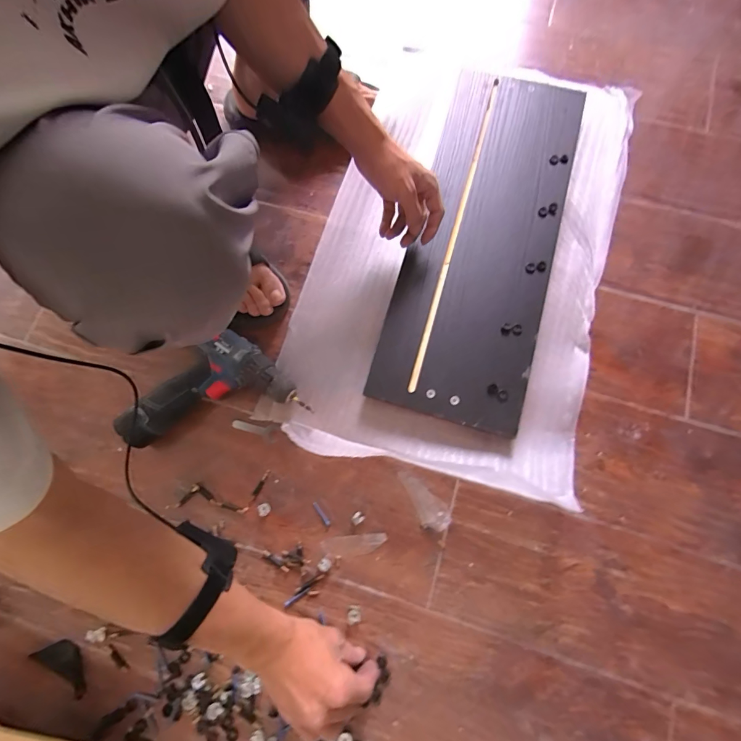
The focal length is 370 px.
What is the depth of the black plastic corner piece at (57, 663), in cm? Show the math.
Edges: (31, 653), (82, 697)
Actual size ≈ 8.2 cm
Size in pixels = √((82 - 31)² + (697 - 653)²) = 67 px
Distance = focal length × actual size / size in pixels = 370 × 8.2 / 67 = 45.3 cm
